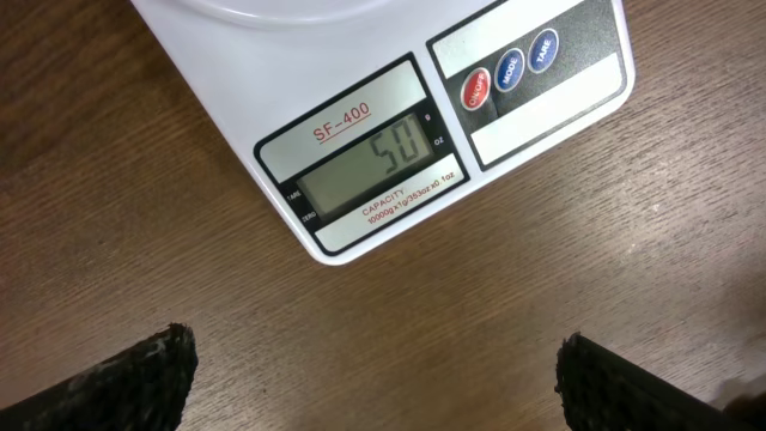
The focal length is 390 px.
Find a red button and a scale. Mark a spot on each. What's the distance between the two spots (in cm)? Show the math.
Red button: at (474, 93), depth: about 14.9 cm
Scale: at (381, 101), depth: about 14.4 cm
Difference in the image plane: about 3.6 cm
Depth difference = 14.9 - 14.4 = 0.5 cm
Straight-line distance = sqrt(difference in the image plane^2 + depth difference^2) = sqrt(3.6^2 + 0.5^2) = 3.6 cm
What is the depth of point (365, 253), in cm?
18.3
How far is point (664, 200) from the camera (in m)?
0.19
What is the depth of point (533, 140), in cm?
16.0
